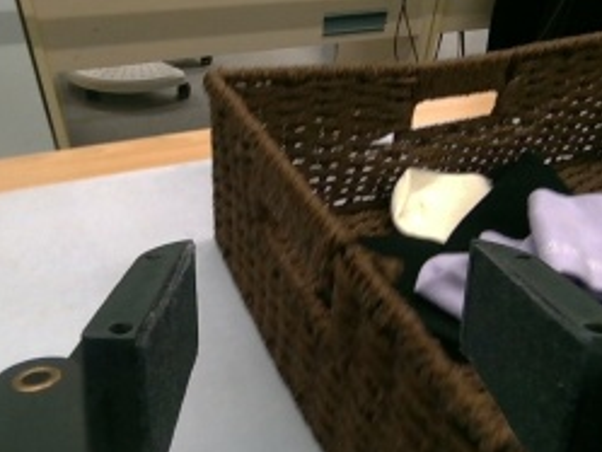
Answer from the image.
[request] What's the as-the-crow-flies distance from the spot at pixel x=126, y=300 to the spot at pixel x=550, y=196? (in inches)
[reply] Estimated: 12.7 in.
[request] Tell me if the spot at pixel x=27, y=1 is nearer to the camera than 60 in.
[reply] yes
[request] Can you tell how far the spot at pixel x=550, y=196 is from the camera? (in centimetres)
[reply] It's about 34.0 cm away.
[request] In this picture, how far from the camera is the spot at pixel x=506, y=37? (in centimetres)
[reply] It's roughly 168.6 cm from the lens.
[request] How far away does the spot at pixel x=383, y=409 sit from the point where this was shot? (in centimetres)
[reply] I'd estimate 18.7 cm.
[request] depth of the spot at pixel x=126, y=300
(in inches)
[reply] Its depth is about 3.1 in.
